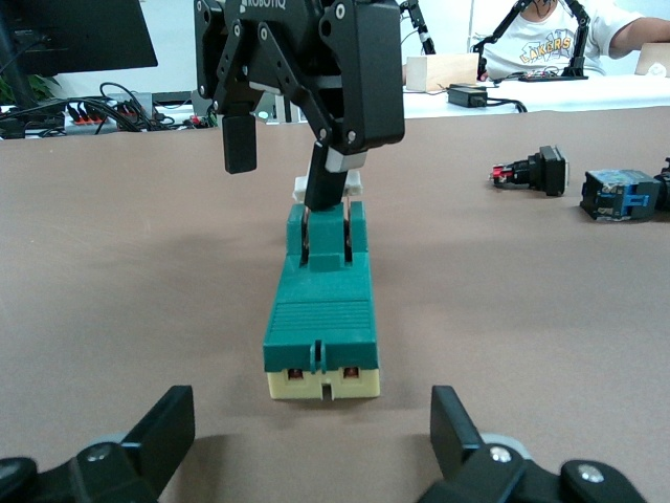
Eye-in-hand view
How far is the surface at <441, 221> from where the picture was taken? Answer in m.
0.315 metres
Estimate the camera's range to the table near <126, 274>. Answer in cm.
26.2 centimetres
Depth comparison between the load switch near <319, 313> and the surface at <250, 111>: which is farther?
The surface at <250, 111>
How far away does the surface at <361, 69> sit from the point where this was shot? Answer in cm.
16.6 centimetres
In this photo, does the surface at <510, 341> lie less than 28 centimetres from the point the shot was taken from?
Yep
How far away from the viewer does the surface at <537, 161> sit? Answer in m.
0.360 metres
